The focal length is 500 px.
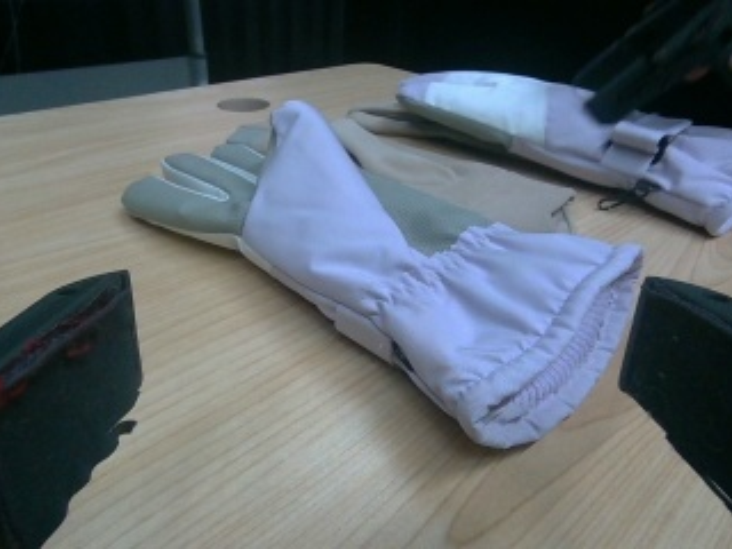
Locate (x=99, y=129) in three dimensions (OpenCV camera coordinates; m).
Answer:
(-0.217, -0.118, 0.388)

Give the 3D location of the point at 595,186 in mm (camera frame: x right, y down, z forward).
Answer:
(155, -60, 347)

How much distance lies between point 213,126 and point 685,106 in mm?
426

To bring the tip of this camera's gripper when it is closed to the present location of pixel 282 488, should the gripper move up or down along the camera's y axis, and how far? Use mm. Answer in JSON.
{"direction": "down", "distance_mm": 54}

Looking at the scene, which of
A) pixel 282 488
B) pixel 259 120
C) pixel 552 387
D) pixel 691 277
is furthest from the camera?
pixel 259 120

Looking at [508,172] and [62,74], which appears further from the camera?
[62,74]

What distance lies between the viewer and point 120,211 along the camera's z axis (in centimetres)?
27.4

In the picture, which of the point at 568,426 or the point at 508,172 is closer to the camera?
the point at 568,426

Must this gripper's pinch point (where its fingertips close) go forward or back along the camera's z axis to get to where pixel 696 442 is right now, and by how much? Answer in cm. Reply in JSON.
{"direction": "back", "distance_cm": 3.6}

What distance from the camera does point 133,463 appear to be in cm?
14.4

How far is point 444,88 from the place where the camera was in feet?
1.21

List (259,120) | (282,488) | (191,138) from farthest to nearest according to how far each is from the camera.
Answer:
(259,120) > (191,138) > (282,488)

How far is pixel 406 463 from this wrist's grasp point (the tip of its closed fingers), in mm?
65

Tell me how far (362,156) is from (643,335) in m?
0.26

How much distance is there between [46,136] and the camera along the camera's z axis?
36.7cm

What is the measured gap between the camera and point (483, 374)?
149 mm

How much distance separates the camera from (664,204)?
30.8cm

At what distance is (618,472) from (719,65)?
0.25 m

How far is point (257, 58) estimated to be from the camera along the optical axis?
4.488ft

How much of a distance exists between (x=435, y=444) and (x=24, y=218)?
247 mm

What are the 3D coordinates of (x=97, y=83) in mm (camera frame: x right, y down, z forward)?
(-638, -454, 1133)

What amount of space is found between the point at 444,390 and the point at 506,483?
1.35 inches

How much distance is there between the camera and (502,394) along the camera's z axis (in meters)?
0.15

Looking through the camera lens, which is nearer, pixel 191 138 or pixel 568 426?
pixel 568 426

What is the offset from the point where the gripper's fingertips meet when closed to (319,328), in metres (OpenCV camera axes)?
(-0.022, 0.014, 0.089)

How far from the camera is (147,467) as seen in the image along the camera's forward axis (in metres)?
0.14

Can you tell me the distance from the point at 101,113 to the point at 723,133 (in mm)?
465
